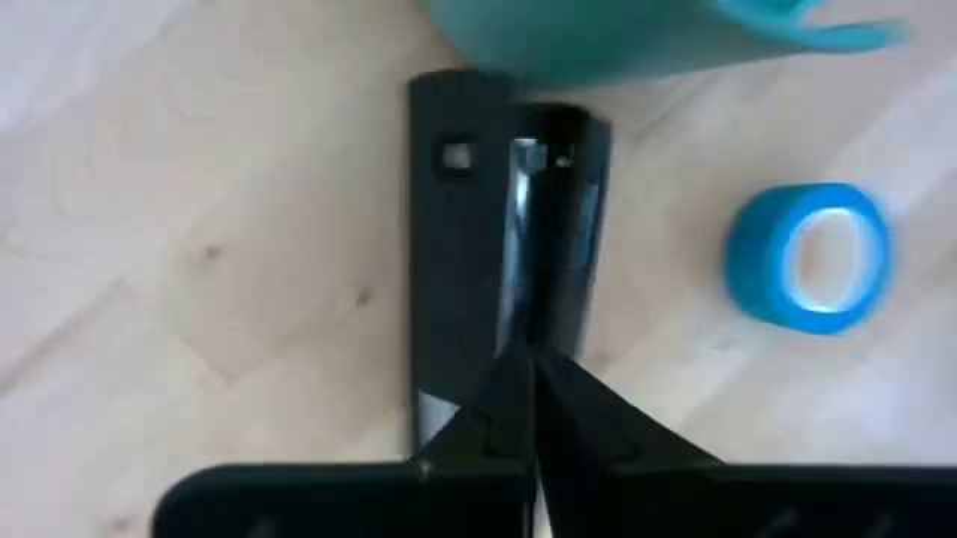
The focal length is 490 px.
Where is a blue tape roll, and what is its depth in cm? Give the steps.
Pixel: (782, 208)
Edge pixels: (725, 259), (890, 259)
Span in pixels = 890 - 725 = 165 px
Real span: about 6.6 cm
Depth = focal length * real span / span in pixels = 490 * 6.6 / 165 = 19.6 cm
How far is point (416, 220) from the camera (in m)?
0.16
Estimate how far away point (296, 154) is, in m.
0.16
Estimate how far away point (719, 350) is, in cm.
21.5
